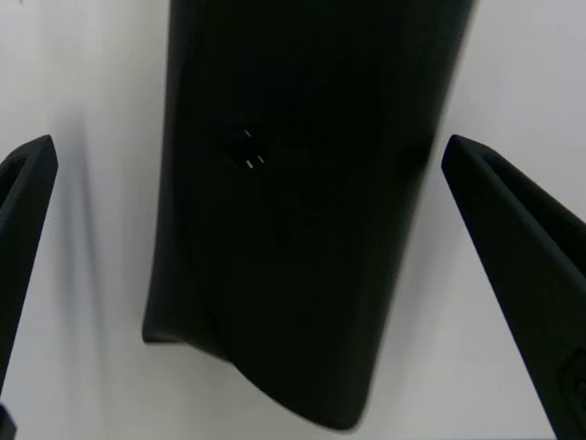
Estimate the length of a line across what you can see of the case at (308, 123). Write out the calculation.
Real size ≈ 6.4 cm
Edges: (167, 85), (429, 157)
Size in pixels = √((429 - 167)² + (157 - 85)²) = 272 px
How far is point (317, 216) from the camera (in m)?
0.122
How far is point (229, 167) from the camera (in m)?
0.121
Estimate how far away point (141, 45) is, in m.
0.139
